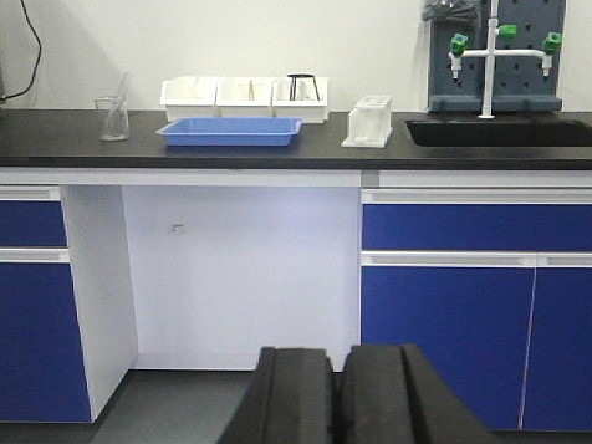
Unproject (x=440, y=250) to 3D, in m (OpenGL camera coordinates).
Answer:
(0.320, -0.064, -1.342)

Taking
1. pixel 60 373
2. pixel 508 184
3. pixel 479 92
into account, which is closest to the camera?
pixel 508 184

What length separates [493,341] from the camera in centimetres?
139.1

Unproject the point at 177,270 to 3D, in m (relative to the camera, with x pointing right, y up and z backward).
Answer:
(-0.342, -0.142, -1.808)

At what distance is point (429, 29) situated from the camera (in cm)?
187.2

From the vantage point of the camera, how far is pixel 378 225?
1.341 metres

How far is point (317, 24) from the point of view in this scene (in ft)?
6.279

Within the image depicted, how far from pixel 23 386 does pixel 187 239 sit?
54.4cm

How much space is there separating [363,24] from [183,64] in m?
0.584

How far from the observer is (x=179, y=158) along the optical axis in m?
1.317

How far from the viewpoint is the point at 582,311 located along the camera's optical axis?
4.425ft

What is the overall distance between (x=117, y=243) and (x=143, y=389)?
0.454 meters

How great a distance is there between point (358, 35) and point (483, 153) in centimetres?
76.7

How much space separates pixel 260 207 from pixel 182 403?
1.960 feet

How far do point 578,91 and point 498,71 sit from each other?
0.272 m

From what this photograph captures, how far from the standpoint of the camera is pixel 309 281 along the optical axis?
69.98 inches

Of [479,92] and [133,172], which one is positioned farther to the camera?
[479,92]

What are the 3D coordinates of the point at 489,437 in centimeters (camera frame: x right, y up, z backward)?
(2.6, -3.0, -8.3)

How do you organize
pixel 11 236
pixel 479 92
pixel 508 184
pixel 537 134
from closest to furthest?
1. pixel 508 184
2. pixel 11 236
3. pixel 537 134
4. pixel 479 92

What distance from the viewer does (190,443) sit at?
5.216ft

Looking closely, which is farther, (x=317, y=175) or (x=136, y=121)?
(x=136, y=121)

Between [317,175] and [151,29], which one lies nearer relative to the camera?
[317,175]

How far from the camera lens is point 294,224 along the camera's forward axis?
1732 mm
